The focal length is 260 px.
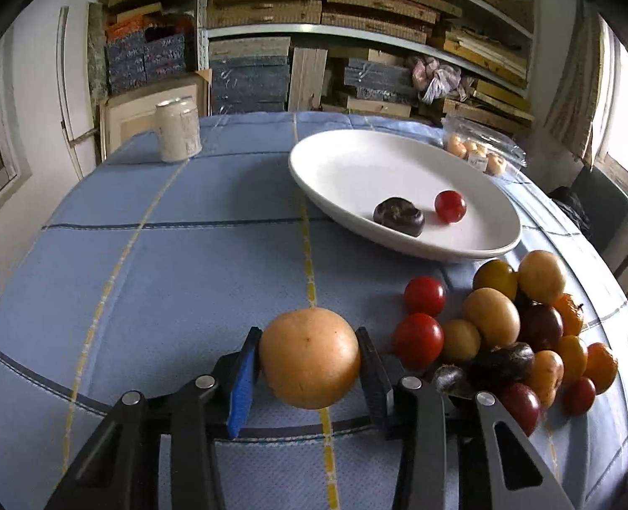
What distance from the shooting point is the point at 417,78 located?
0.99 m

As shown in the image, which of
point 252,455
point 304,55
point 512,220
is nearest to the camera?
point 252,455

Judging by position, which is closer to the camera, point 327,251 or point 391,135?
point 327,251

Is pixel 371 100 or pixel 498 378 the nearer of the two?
pixel 498 378

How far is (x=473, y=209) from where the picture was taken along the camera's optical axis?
0.26 metres

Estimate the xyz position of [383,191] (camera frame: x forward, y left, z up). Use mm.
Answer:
(263, -74, 69)

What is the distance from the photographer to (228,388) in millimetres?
74

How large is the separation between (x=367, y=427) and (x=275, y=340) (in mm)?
68

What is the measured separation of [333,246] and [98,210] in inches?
10.47

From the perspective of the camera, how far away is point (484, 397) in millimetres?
60

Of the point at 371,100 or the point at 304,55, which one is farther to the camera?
the point at 371,100

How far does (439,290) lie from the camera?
14.6cm

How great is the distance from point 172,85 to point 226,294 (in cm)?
127.8

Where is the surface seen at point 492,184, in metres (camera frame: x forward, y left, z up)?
(0.263, -0.228, 0.094)

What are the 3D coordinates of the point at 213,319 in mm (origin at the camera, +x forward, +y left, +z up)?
(146, 62, -39)

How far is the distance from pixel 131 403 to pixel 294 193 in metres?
0.23

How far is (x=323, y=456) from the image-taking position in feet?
0.31

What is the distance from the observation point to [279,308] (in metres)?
0.16

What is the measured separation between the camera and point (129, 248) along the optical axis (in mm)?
183

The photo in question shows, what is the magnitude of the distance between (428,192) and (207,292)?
257 millimetres

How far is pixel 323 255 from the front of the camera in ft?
0.63

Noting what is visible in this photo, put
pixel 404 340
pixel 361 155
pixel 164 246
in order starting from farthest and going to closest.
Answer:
pixel 361 155 > pixel 164 246 > pixel 404 340

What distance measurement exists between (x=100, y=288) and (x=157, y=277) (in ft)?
0.18
